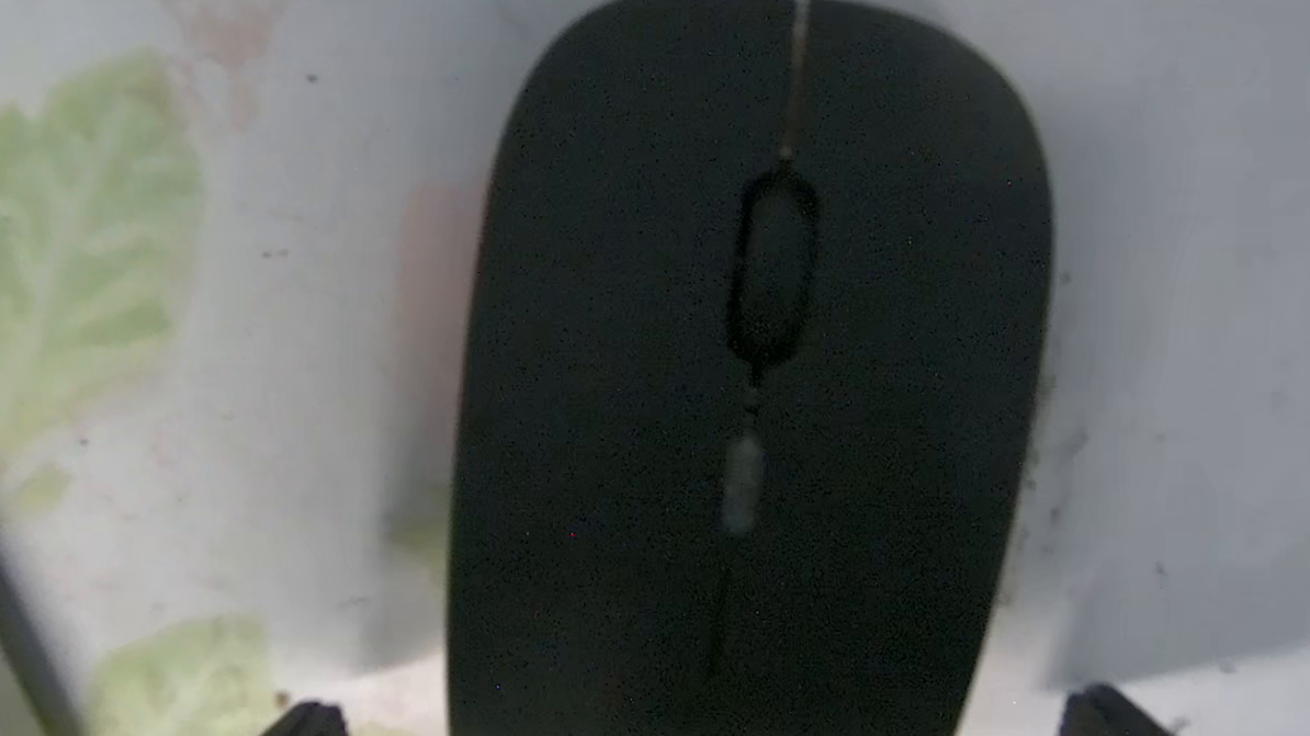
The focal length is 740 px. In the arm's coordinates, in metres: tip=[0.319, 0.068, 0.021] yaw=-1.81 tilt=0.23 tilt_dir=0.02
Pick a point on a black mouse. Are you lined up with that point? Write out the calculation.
Black mouse: pixel (749, 439)
Spot straight below the gripper: (690, 677)
Gap right in the image ≈ 0.007 m
Gap up in the image ≈ 0.043 m
Image right, in the arm's axes = (cos(yaw), sin(yaw)) = (cos(-1.81), sin(-1.81)) = (-0.237, -0.972)
Image up, in the arm's axes = (-sin(yaw), cos(yaw)) = (0.972, -0.237)
Move = gap right · image right + gap up · image up = 0.007 · (-0.237, -0.972) + 0.043 · (0.972, -0.237) = (0.040, -0.017) m
New position = tip + move = (0.319, 0.068) + (0.040, -0.017) = (0.359, 0.051) m
Length of the move = √(0.040² + (-0.017)²) = 0.043 m
Lined up (within 0.02 m)? 0.043 ≥ 0.02, so no
